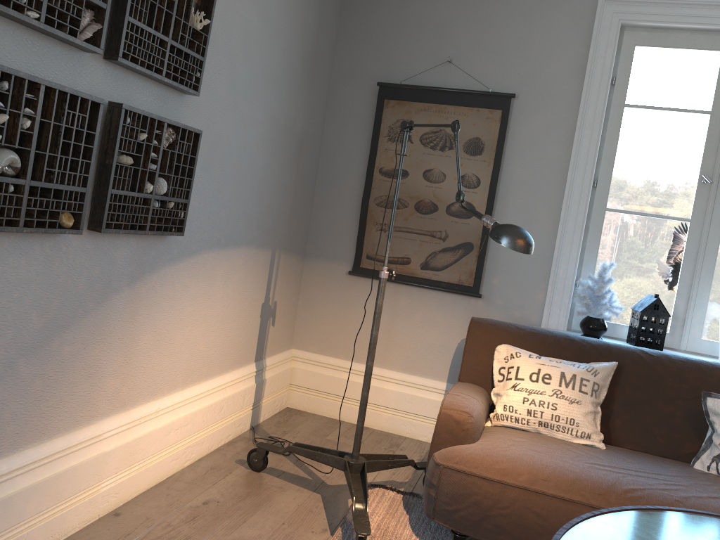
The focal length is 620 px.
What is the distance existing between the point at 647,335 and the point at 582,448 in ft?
3.09

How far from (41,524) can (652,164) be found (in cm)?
317

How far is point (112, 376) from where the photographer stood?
2.25 meters

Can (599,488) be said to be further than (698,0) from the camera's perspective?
No

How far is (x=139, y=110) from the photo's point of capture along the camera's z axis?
203 cm

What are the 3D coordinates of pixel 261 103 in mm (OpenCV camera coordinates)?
(-470, -772, 2965)

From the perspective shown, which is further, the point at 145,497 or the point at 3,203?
the point at 145,497

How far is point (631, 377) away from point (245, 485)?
1735 millimetres

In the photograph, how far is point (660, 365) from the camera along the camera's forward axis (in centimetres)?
271

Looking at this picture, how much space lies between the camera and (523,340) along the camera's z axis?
2.87m

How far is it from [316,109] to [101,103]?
6.12ft

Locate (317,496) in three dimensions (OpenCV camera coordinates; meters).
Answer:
(-0.18, 0.99, 2.69)

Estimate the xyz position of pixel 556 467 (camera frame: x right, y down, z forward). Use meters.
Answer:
(0.70, 0.72, 2.23)

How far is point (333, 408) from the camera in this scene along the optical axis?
3750mm

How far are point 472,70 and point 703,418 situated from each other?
2109mm

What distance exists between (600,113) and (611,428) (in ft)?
5.36

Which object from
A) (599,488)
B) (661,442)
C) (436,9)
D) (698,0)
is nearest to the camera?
(599,488)

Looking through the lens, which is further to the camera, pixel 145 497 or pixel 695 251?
pixel 695 251

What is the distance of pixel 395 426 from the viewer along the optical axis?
3642 mm

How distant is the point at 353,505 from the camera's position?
2310mm

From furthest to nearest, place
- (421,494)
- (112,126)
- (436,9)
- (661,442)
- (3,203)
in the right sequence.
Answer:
(436,9) → (421,494) → (661,442) → (112,126) → (3,203)

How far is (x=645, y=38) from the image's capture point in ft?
10.8

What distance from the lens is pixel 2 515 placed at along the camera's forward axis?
1.81 metres
